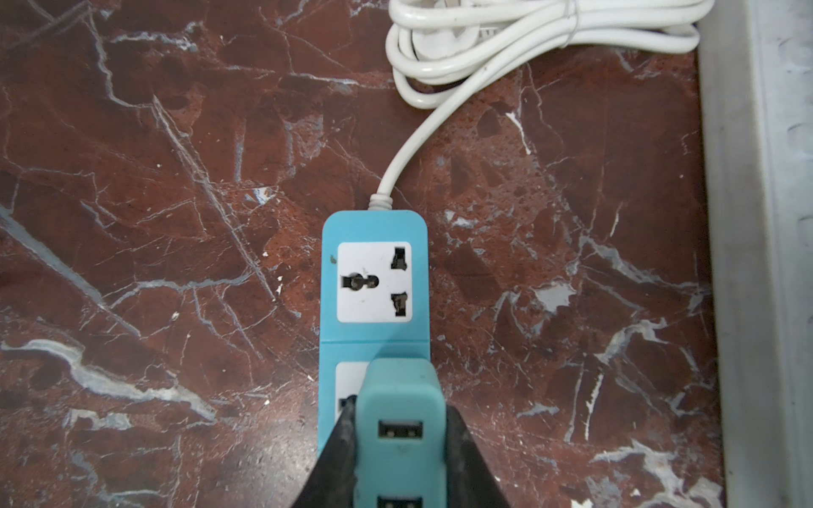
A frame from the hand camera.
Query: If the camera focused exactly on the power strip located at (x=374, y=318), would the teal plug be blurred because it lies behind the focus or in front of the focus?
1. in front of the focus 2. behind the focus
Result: 1
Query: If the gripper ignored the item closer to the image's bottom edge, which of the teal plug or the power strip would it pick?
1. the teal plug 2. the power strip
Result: 2
